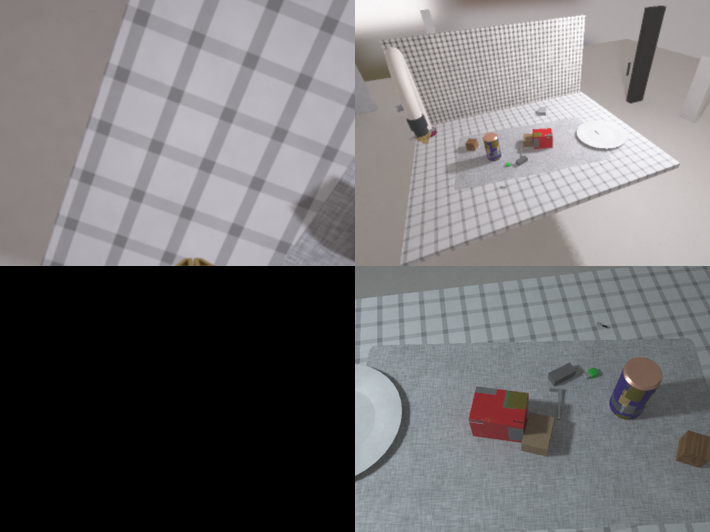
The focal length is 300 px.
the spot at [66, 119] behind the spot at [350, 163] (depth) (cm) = 82.7
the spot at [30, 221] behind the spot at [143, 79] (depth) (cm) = 91.2
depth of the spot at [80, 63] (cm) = 104.8
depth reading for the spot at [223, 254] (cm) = 26.6
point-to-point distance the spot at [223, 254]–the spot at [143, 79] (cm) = 16.7
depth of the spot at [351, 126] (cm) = 24.9
